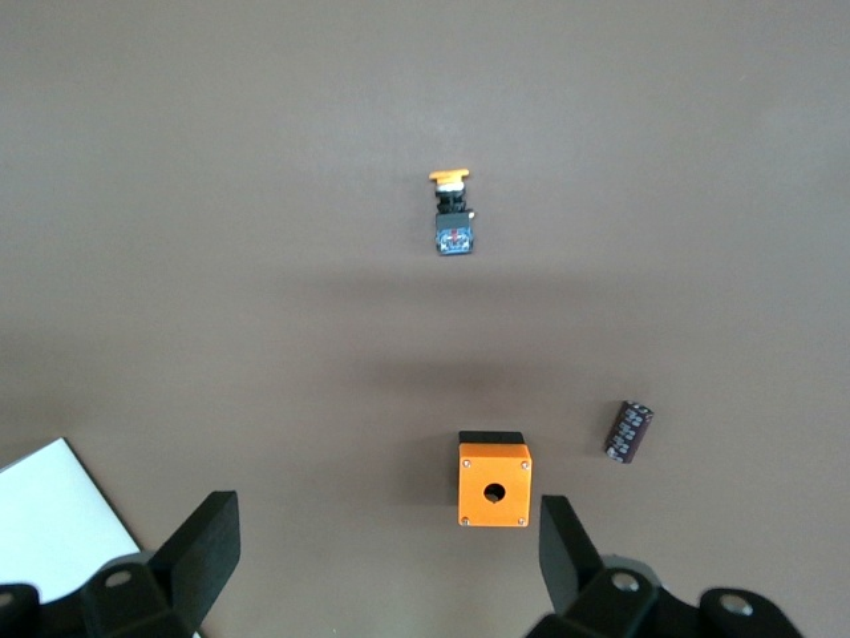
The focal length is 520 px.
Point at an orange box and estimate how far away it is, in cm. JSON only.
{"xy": [494, 485], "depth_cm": 53.9}
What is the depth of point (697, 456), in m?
0.573
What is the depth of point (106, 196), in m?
0.527
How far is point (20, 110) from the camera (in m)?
0.511
